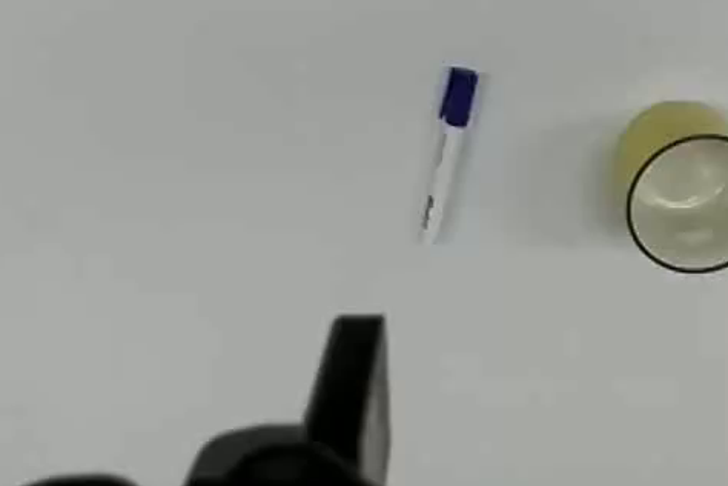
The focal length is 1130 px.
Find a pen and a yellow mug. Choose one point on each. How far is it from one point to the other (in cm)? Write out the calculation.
Pen: pixel (461, 83), depth ≈ 75.8 cm
Yellow mug: pixel (694, 176), depth ≈ 79.4 cm
Gap across the image ≈ 17.5 cm
Depth gap = 79.4 - 75.8 = 3.6 cm
Straight-line distance = sqrt(gap across the image^2 + depth gap^2) = sqrt(17.5^2 + 3.6^2) = 17.9 cm
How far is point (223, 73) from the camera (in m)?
0.758
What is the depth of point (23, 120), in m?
0.770
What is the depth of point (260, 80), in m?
0.762
